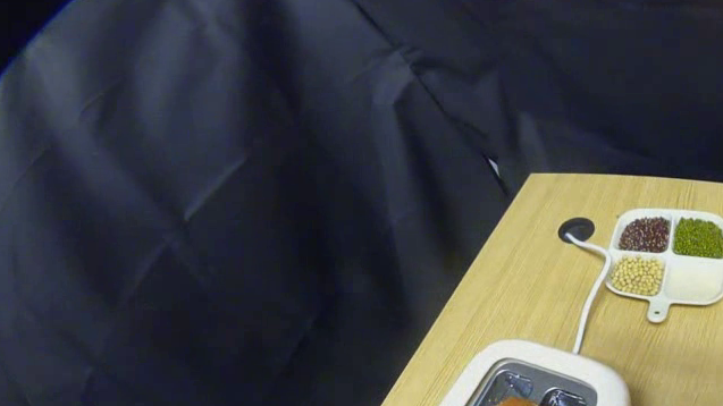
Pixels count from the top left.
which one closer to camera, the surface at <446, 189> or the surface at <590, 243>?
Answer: The surface at <590, 243>, I think.
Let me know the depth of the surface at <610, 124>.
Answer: It's about 0.604 m away.
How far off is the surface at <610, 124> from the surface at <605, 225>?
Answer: It comes to 0.300 m.
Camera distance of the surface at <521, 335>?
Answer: It's about 0.390 m away.
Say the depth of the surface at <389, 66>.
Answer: Around 0.838 m.
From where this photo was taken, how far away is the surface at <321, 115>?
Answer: Somewhere near 0.863 m.
